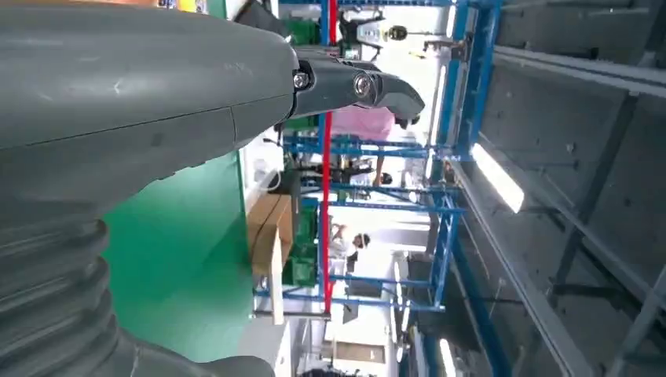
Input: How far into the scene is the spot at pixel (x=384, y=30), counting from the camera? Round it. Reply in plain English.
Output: Around 3.3 metres.
